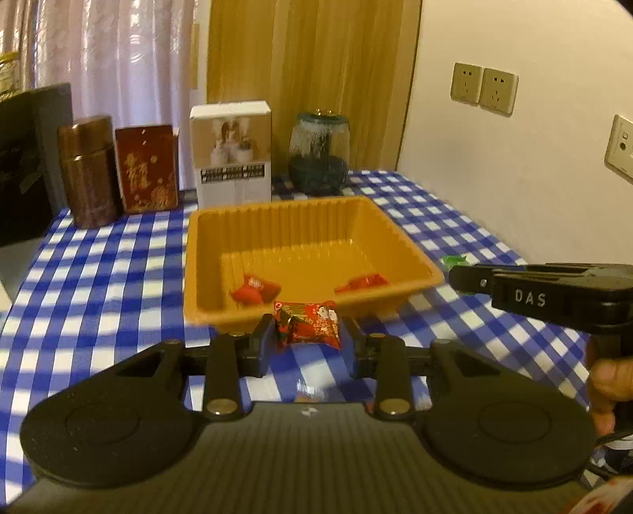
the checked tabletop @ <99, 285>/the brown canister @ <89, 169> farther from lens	The brown canister
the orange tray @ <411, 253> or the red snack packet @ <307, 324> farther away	The orange tray
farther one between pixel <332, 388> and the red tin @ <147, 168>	The red tin @ <147, 168>
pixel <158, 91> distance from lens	107.5 centimetres
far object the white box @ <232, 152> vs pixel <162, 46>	Pixel <162, 46>
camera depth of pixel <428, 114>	64.4 centimetres
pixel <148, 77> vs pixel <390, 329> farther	Pixel <148, 77>
